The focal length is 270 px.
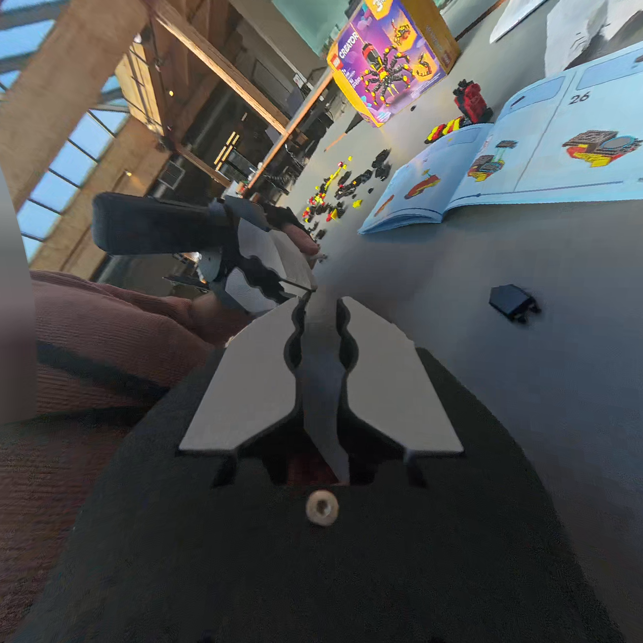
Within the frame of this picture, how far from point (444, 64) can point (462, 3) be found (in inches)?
9.43

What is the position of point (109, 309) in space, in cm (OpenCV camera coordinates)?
(-20.5, -1.2, 26.1)

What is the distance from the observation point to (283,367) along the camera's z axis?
0.086 m

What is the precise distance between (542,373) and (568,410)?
19 millimetres

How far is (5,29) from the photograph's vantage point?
11.175 feet

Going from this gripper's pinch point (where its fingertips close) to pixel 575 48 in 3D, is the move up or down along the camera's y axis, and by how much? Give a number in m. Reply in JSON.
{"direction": "up", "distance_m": 0.194}

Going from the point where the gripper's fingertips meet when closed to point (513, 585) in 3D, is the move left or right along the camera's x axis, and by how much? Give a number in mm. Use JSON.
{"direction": "right", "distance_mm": 30}

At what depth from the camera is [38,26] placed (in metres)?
3.597

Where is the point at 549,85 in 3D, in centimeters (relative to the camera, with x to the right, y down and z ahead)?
(16.1, -16.7, 19.0)

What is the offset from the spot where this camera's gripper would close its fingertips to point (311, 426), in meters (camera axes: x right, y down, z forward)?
(-0.008, 0.105, 0.102)

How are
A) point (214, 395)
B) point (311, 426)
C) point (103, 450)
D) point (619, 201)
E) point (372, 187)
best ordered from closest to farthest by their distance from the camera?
point (214, 395) → point (619, 201) → point (103, 450) → point (311, 426) → point (372, 187)

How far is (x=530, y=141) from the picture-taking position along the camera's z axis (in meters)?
0.185

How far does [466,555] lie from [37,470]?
0.769ft

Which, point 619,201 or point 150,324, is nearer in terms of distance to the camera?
point 619,201

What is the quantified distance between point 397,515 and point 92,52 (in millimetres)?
5390

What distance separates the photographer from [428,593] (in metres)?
0.040

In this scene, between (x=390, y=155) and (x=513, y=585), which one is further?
(x=390, y=155)

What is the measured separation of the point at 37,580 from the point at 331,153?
86.4 cm

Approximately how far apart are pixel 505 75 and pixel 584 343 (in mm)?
303

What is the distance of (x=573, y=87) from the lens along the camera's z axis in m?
0.177

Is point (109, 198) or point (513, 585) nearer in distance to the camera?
point (513, 585)

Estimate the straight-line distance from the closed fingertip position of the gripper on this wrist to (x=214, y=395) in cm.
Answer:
8.0

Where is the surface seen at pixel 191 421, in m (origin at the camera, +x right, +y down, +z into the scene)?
(-0.033, 0.025, 0.068)

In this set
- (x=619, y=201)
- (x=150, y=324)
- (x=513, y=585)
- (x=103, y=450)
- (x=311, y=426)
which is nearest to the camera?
(x=513, y=585)

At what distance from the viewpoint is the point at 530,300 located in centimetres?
14.5

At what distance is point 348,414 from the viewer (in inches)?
2.81

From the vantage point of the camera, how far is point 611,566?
0.090m
